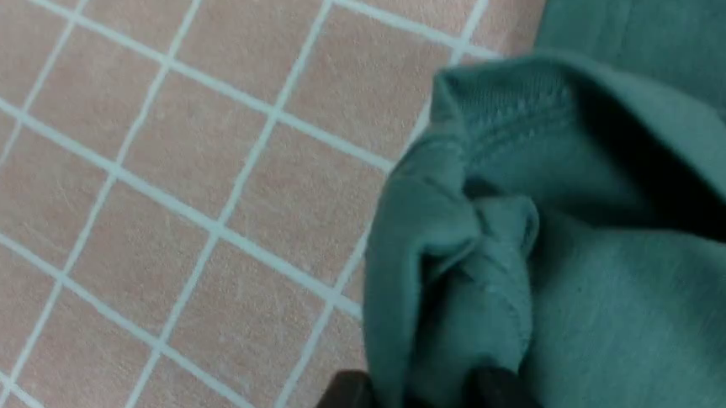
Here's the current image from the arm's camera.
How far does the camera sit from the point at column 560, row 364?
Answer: 0.175 m, roughly.
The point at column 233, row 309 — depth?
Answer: 0.239 m from the camera.
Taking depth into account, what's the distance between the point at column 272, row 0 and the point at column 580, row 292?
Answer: Estimated: 0.144 m.
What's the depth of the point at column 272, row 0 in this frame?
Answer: Roughly 0.256 m.
